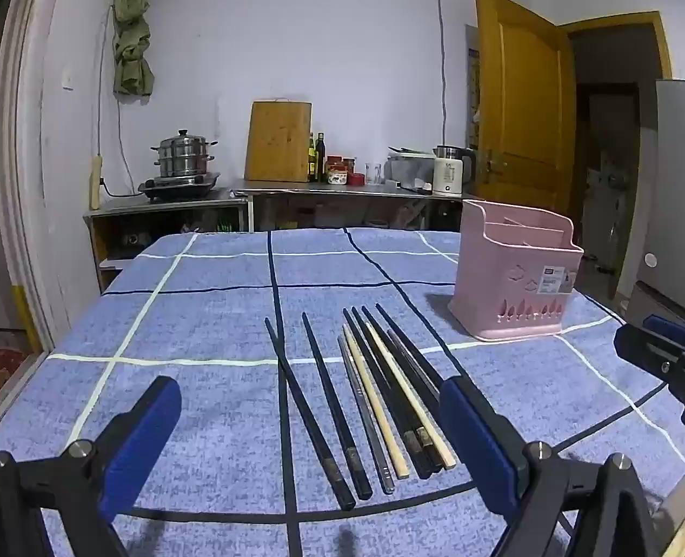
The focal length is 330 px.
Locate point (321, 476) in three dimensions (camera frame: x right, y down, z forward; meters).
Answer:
(-0.010, 0.122, 0.179)

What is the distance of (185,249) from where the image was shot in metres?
0.567

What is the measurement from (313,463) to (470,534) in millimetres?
109

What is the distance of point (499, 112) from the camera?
1457 millimetres

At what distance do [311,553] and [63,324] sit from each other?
139.8 cm

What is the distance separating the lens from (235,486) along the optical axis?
16.4 centimetres

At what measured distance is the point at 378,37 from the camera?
4.987 feet

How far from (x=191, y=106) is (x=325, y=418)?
176.7 cm

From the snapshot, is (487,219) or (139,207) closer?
(487,219)

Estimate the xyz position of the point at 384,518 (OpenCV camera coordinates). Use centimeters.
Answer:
(2.8, 13.5, 15.2)

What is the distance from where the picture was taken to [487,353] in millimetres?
313

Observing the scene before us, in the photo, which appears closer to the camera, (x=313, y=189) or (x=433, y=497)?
(x=433, y=497)

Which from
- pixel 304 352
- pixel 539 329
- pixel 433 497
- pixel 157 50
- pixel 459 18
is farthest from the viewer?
pixel 459 18

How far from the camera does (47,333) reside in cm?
92.2

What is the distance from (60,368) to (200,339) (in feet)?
0.498

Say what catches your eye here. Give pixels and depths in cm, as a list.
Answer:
- blue checked tablecloth [204, 302]: 37.9 cm
- steamer pot [183, 156]: 125.8 cm
- kettle [447, 171]: 142.3 cm
- cutting board [277, 140]: 158.1 cm
- pink utensil basket [517, 277]: 32.0 cm
- yellow door [519, 102]: 145.4 cm

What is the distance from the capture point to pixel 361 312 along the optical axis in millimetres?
388

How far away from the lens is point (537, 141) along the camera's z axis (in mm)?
1566
